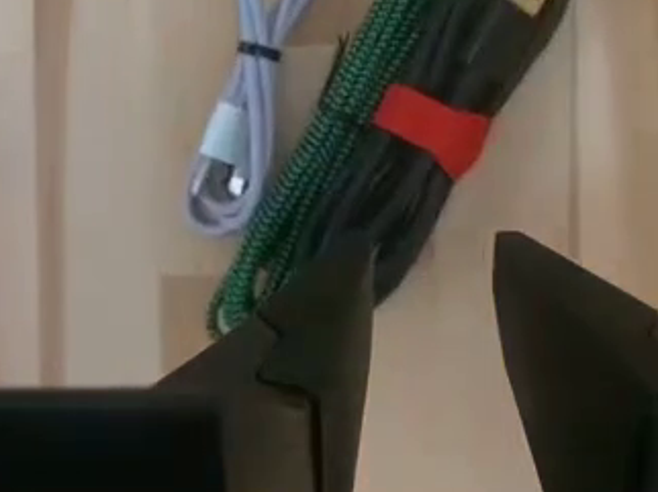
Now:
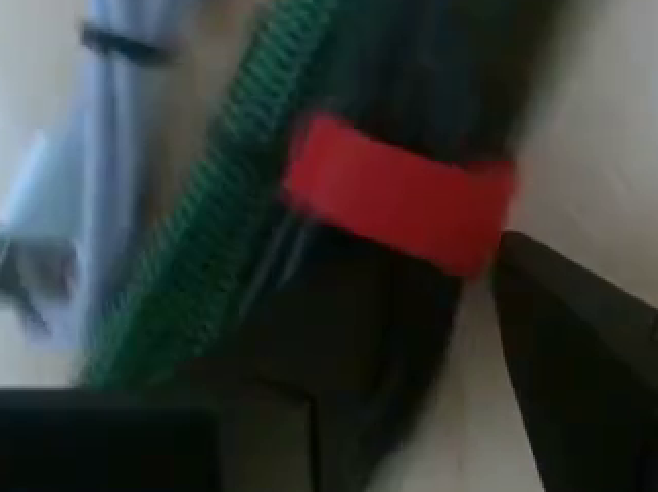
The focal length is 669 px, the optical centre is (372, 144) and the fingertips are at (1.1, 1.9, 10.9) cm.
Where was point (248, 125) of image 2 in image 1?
[339, 100]
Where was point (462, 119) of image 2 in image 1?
[472, 98]
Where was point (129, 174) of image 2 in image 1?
[271, 127]
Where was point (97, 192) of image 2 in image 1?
[256, 137]
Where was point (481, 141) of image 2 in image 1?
[478, 109]
